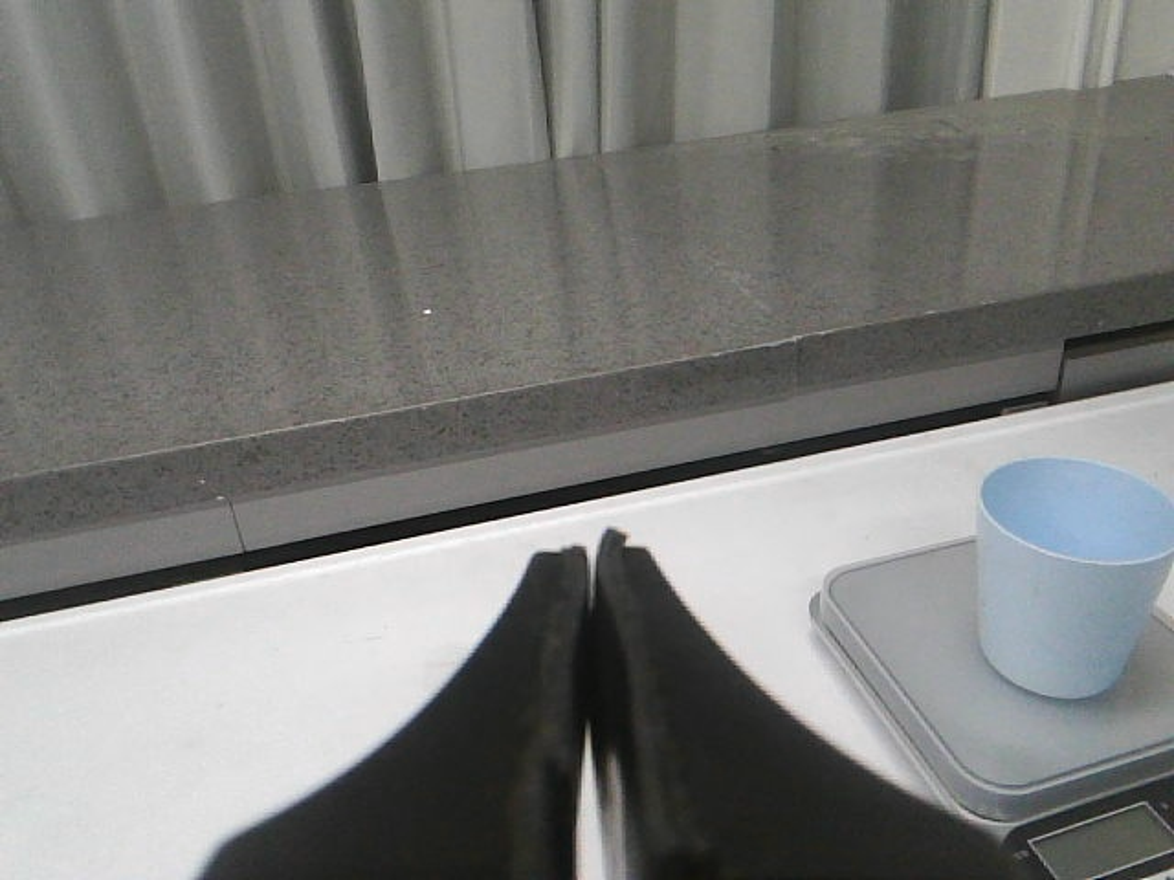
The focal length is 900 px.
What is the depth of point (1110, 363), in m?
0.683
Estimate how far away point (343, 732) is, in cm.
45.0
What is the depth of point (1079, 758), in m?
0.363
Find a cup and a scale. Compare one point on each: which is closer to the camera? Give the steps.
Cup: at (1074, 532), depth ≈ 39.9 cm
Scale: at (1070, 778), depth ≈ 35.7 cm
Comparison: 35.7 < 39.9
Answer: scale
